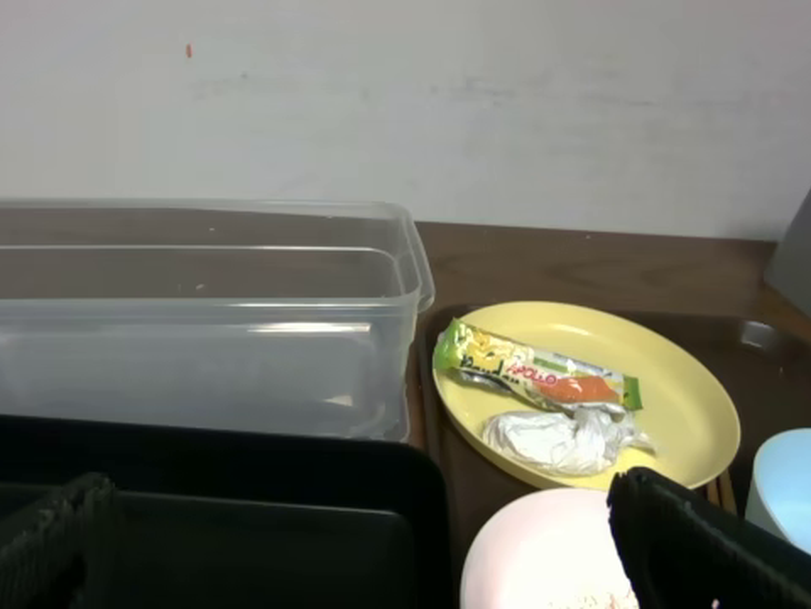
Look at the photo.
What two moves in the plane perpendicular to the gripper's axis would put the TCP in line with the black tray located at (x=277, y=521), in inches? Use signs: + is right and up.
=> (-1.7, -5.8)
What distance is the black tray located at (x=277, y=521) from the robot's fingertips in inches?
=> 7.9
